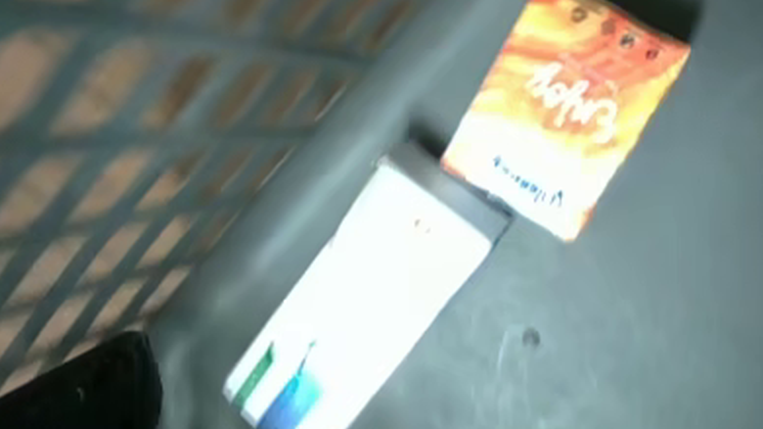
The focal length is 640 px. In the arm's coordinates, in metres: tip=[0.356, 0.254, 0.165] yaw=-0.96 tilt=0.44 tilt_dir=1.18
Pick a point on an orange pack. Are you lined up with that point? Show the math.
Orange pack: at (585, 69)
Where the gripper would land: (559, 224)
Offset right in the picture ≈ 0.008 m
Offset up in the picture ≈ 0.049 m
Picture right, in the arm's axes = (cos(yaw), sin(yaw)) = (cos(-0.96), sin(-0.96)) = (0.574, -0.819)
Picture up, in the arm's axes = (-sin(yaw), cos(yaw)) = (0.819, 0.574)
Move = offset right * picture right + offset up * picture up = 0.008 * (0.574, -0.819) + 0.049 * (0.819, 0.574) = (0.045, 0.022) m
Goal = tip + move = (0.356, 0.254) + (0.045, 0.022) = (0.401, 0.276) m
Length of the move = sqrt(0.045^2 + 0.022^2) = 0.050 m
Lined up (within 0.02 m)? 0.050 >= 0.02, so no
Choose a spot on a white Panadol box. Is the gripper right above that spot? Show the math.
White Panadol box: at (417, 236)
Where the gripper would land: (559, 224)
Offset right in the picture ≈ -0.050 m
Offset up in the picture ≈ -0.008 m
Picture right, in the arm's axes = (cos(yaw), sin(yaw)) = (cos(-0.96), sin(-0.96)) = (0.574, -0.819)
Picture up, in the arm's axes = (-sin(yaw), cos(yaw)) = (0.819, 0.574)
Move = offset right * picture right + offset up * picture up = -0.050 * (0.574, -0.819) + (-0.008) * (0.819, 0.574) = (-0.035, 0.036) m
Goal = tip + move = (0.356, 0.254) + (-0.035, 0.036) = (0.321, 0.290) m
Length of the move = sqrt((-0.035)^2 + 0.036^2) = 0.050 m
Lined up (within 0.02 m)? 0.050 >= 0.02, so no
